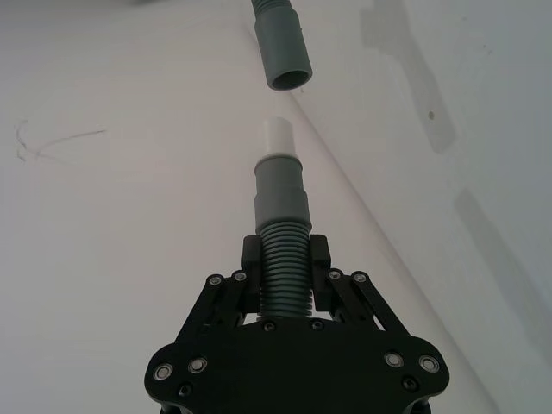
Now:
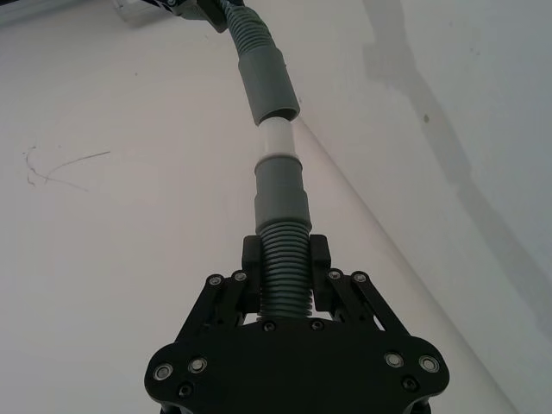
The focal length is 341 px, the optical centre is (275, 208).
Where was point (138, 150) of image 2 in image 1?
[134, 131]
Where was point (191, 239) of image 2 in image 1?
[185, 225]
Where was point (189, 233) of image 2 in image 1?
[183, 219]
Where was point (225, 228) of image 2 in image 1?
[220, 216]
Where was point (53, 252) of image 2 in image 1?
[41, 230]
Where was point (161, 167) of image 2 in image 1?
[157, 150]
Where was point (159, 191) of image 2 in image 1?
[153, 175]
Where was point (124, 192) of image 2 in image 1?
[118, 174]
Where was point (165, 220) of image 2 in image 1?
[158, 204]
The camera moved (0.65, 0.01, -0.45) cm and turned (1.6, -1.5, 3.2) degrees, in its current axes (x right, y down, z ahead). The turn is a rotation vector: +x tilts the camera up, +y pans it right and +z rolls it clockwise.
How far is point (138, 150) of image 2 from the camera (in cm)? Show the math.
In image 1: (134, 131)
Lens distortion: small
With the camera's turn undone = (134, 131) rotated by (-1.6, 1.5, -3.2) degrees = (141, 149)
Disparity in x = 141 - 138 = 3 px, too small to triangulate
Estimated depth ≈ 55.0 cm
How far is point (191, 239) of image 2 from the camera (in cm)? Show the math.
In image 1: (185, 225)
Lens distortion: small
With the camera's turn undone = (185, 225) rotated by (-1.6, 1.5, -3.2) degrees = (196, 239)
Disparity in x = 196 - 191 = 5 px, too small to triangulate
Estimated depth ≈ 45.9 cm
